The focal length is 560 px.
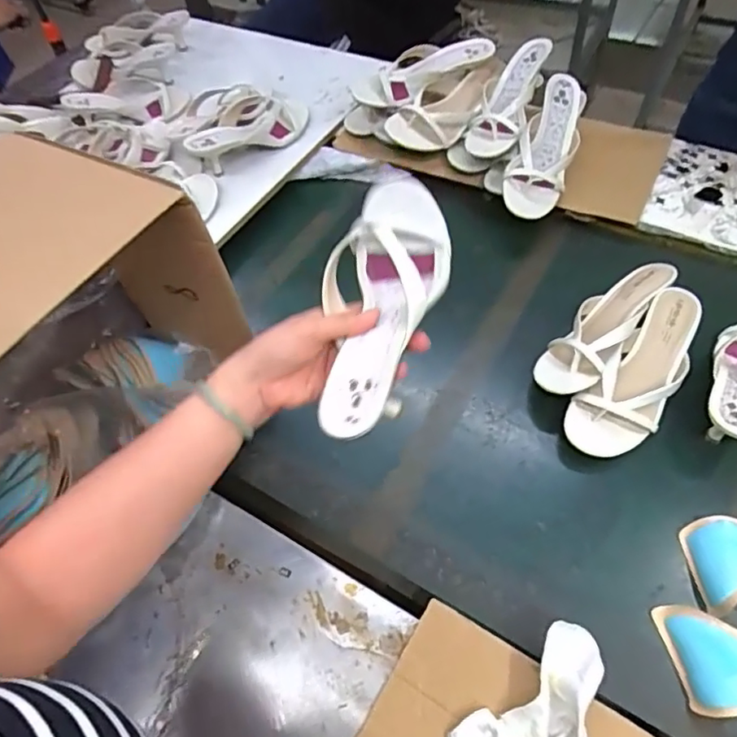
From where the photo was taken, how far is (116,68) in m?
1.21

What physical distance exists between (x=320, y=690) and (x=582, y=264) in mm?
633

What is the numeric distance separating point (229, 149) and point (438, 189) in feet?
1.18

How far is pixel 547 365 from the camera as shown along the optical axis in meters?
0.69

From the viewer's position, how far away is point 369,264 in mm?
503

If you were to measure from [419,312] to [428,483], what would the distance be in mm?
271

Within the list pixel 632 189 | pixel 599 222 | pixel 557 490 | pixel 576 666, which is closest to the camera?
pixel 576 666

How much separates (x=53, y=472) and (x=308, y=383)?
273 mm

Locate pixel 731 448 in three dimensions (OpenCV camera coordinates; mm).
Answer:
(411, 91, 632)

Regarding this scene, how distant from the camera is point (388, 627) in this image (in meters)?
0.53

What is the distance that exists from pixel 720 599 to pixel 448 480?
277 mm

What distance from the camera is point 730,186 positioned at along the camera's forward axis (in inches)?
35.08

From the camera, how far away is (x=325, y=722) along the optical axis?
49.8 cm

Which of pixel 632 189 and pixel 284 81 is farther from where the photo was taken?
pixel 284 81

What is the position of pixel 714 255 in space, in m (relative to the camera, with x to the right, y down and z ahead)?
(0.496, -0.163, 0.801)

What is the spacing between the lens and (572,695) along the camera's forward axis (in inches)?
18.08

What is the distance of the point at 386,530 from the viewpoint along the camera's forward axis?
600 millimetres

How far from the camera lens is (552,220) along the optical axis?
872 mm

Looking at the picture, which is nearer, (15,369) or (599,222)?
(15,369)

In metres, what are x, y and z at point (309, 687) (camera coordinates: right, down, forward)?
(-0.054, 0.294, 0.514)

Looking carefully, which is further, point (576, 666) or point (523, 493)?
point (523, 493)

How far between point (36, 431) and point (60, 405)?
4.3 cm

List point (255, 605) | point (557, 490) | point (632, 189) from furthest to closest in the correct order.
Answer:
1. point (632, 189)
2. point (557, 490)
3. point (255, 605)
